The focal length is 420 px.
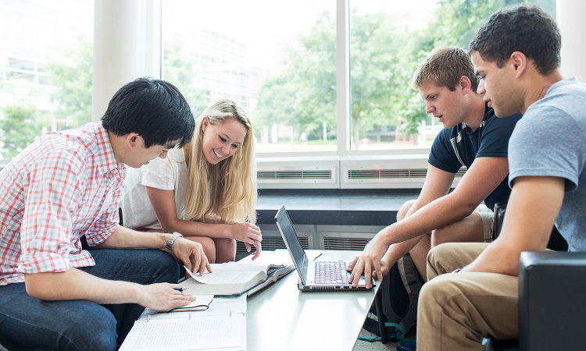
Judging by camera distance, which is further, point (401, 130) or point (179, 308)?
point (401, 130)

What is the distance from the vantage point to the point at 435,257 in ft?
4.49

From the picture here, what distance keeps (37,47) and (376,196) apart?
10.8 feet

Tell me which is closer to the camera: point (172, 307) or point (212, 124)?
point (172, 307)

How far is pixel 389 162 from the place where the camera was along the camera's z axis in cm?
285

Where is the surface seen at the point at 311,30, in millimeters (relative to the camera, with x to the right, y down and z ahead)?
(142, -1121, 3246)

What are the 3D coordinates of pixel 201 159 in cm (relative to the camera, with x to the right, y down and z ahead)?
(-41, -7, 189)

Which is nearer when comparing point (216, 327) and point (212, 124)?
point (216, 327)

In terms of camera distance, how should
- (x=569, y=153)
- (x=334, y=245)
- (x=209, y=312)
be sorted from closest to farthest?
(x=569, y=153)
(x=209, y=312)
(x=334, y=245)

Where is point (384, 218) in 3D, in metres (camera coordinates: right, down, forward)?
(0.49, 0.23, 2.24)

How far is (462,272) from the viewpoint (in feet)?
3.17

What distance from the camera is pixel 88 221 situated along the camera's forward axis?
1.35 meters

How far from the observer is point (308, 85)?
128 inches

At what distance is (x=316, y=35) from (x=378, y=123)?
835mm

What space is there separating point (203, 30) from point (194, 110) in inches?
27.0

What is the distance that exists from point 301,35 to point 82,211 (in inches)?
96.7

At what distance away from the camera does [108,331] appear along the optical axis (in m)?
1.07

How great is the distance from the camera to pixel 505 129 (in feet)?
4.84

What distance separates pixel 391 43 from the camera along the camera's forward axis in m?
3.09

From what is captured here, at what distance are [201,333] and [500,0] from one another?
296 centimetres

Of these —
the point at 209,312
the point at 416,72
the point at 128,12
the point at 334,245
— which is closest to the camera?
the point at 209,312

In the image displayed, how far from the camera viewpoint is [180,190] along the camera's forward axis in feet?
6.28

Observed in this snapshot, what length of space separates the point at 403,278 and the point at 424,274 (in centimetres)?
13
